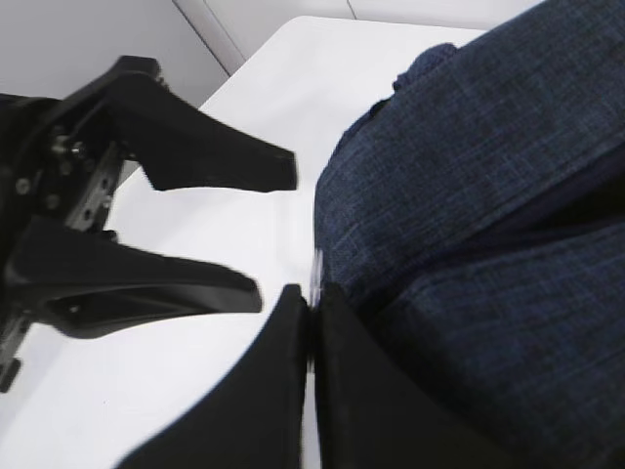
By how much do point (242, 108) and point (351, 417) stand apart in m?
0.610

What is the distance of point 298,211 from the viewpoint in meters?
0.454

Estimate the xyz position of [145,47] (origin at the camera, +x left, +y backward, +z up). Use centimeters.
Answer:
(31.8, -91.2, 32.0)

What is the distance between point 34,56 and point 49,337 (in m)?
0.533

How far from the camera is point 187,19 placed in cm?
95.4

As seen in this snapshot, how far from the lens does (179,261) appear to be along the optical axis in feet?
0.495

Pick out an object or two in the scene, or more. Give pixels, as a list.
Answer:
- bag (488, 195)

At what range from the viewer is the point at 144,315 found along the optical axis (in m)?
0.165

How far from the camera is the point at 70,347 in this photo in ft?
1.631

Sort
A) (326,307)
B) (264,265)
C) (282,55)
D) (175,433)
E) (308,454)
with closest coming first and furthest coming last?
(175,433), (326,307), (308,454), (264,265), (282,55)

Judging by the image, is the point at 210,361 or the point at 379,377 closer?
the point at 379,377

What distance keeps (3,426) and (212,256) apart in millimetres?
264

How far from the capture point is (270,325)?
0.309 feet

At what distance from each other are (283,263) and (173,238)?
16.7 centimetres

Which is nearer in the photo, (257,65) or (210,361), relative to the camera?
(210,361)

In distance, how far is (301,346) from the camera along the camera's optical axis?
0.091 metres

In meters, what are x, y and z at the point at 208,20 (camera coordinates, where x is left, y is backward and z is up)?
(0.201, -0.915, 0.373)

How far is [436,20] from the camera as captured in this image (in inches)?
20.43
